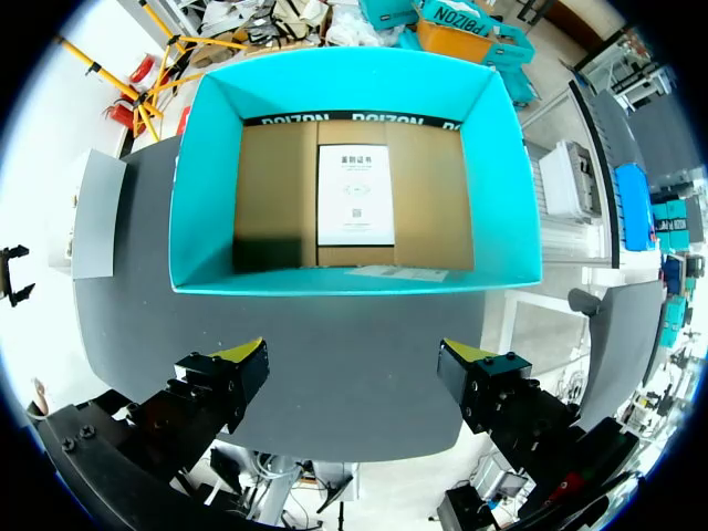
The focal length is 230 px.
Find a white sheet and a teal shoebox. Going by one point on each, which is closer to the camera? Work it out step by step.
White sheet: at (355, 194), depth ~ 34.4 cm
Teal shoebox: at (200, 189), depth ~ 23.8 cm
Depths: 23.8 < 34.4
Answer: teal shoebox
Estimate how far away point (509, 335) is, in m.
1.081
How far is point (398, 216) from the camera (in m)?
0.345
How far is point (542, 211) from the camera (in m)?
0.991
